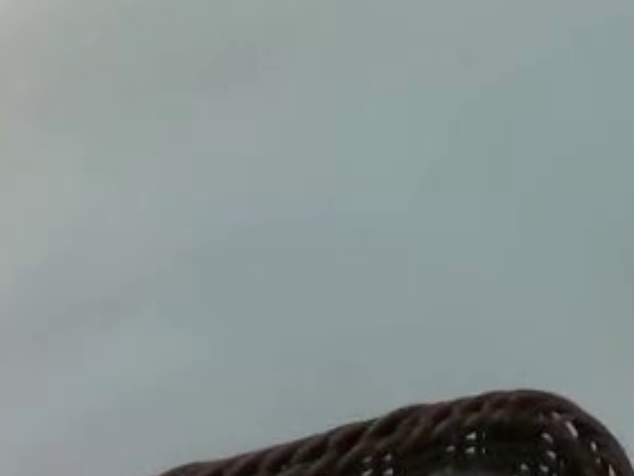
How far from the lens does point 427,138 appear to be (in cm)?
62.7

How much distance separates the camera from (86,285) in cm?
57.9

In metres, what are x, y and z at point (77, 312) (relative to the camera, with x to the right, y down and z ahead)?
(-0.098, 0.030, 0.569)

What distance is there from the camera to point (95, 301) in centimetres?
57.3

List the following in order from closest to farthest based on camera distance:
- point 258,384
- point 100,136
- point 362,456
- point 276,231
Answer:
1. point 362,456
2. point 258,384
3. point 276,231
4. point 100,136

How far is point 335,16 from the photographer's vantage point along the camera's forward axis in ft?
2.238

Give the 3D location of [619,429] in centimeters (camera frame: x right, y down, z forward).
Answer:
(11.6, 7.4, 52.6)

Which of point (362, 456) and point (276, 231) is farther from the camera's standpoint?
point (276, 231)

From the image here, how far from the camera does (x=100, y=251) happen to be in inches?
23.22

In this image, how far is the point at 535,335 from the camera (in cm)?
55.6

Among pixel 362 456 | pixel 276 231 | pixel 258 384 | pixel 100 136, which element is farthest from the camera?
pixel 100 136

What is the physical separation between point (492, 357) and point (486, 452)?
92 mm

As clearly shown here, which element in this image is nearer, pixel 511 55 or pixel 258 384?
pixel 258 384

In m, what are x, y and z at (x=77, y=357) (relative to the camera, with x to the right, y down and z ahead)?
(-0.095, 0.048, 0.556)

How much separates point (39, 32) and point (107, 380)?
0.212 metres

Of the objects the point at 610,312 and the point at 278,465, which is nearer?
the point at 278,465

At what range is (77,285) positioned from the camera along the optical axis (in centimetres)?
57.9

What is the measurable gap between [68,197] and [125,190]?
0.080 feet

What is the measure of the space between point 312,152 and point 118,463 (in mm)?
175

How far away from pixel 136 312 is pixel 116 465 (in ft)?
0.234

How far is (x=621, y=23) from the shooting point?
0.674 meters

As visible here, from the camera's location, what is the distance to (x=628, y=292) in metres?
0.568

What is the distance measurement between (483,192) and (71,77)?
0.677ft
